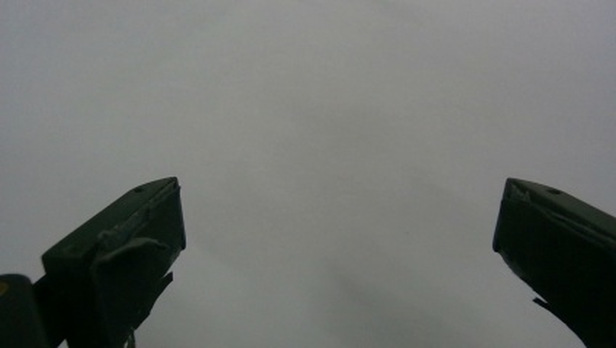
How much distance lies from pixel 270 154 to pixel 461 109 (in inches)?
5.01

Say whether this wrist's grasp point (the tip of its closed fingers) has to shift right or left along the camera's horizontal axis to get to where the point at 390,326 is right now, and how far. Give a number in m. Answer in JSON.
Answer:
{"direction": "right", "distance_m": 0.029}

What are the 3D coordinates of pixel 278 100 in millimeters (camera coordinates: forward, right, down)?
(215, -20, -50)

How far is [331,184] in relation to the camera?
0.597ft

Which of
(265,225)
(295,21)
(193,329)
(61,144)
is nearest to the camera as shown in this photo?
(193,329)

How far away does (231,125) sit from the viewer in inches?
8.12

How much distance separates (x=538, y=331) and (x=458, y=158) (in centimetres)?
9.4

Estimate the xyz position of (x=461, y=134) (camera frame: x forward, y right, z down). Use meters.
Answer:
(0.196, 0.096, -0.025)

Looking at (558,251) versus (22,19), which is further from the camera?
(22,19)

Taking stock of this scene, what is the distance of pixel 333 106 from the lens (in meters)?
0.211

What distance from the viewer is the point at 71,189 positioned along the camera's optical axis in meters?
0.187

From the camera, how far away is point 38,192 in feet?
0.610

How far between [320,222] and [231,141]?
78 mm

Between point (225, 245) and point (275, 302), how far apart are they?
3.9 cm

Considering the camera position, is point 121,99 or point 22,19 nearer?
point 121,99

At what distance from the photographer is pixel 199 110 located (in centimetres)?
21.3

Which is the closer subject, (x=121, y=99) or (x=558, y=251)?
(x=558, y=251)

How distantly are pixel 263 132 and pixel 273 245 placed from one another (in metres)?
0.074

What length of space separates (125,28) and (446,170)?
10.77 inches

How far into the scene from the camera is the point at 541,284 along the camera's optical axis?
0.238 feet

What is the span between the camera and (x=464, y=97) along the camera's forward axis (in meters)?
0.211

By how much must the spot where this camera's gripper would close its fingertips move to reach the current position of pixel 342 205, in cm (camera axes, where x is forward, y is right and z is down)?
(6.3, 1.0, 1.1)

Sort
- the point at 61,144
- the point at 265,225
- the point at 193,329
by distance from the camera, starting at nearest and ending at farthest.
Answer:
the point at 193,329, the point at 265,225, the point at 61,144

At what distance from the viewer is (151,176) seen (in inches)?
7.46

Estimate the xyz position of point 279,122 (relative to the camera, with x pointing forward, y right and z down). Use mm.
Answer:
(206, -18, -33)

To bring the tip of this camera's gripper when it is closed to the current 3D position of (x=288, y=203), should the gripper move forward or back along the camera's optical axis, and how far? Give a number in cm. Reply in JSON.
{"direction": "forward", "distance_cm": 6.5}

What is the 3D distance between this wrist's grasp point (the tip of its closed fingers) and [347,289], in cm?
6.6
